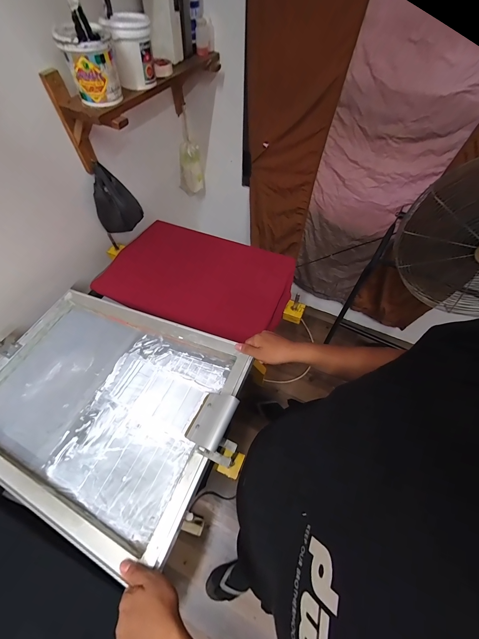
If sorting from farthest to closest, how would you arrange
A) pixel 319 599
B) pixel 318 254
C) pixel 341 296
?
pixel 341 296 > pixel 318 254 > pixel 319 599

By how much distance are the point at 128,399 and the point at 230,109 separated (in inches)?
44.24

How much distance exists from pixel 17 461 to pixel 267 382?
1.206 meters

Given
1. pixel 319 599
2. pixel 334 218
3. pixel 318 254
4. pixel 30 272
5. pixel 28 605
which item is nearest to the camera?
pixel 319 599

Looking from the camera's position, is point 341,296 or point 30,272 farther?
point 341,296

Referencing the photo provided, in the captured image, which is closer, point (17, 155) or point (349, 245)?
point (17, 155)

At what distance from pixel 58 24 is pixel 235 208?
92.3 cm

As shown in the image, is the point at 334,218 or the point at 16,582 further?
the point at 334,218

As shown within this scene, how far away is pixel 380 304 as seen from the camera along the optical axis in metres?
1.523

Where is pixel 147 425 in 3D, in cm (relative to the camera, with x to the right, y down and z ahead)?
(-20.5, 23.7, 57.4)

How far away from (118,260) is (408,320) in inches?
64.61

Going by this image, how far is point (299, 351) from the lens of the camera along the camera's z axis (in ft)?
1.829

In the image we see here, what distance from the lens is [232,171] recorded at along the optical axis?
1.269 metres

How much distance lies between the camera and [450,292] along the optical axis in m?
0.991

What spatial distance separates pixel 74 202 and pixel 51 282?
1.017ft

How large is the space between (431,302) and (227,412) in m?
1.062

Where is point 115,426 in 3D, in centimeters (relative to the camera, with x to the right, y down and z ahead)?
(-28.1, 24.3, 58.2)

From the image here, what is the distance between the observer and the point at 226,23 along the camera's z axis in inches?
33.01

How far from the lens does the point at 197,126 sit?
114.7 centimetres

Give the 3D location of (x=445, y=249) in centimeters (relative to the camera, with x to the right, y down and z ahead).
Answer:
(63.6, -21.7, 79.4)

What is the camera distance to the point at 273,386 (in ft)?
5.152

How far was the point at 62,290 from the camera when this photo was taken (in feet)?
3.319

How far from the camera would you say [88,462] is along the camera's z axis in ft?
1.792
